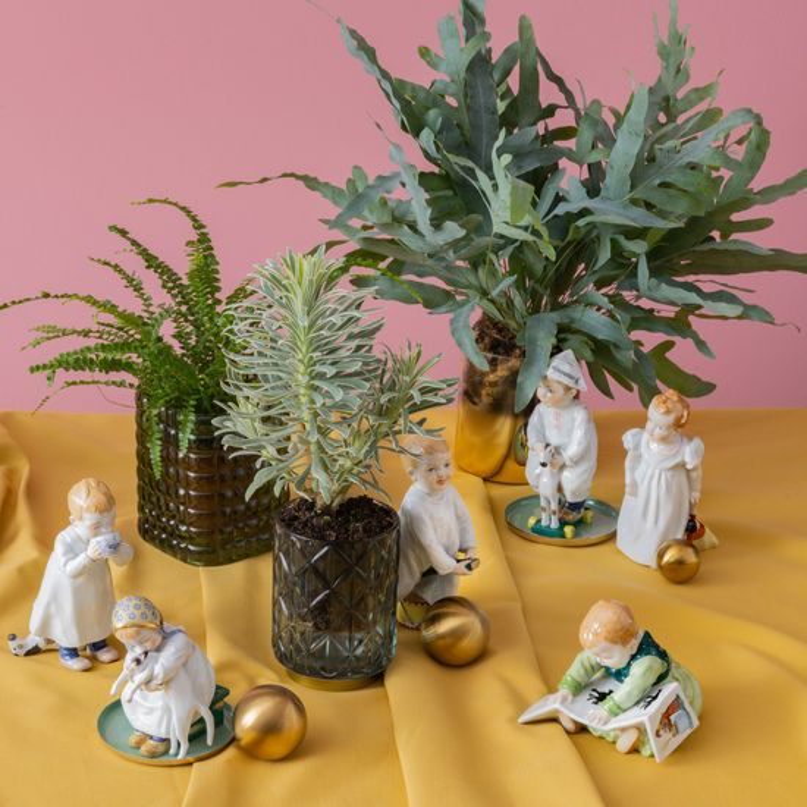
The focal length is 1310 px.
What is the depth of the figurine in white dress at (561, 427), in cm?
197.2
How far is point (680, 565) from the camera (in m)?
1.828
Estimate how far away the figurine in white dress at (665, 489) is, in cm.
189.4
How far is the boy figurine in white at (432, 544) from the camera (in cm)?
166.6
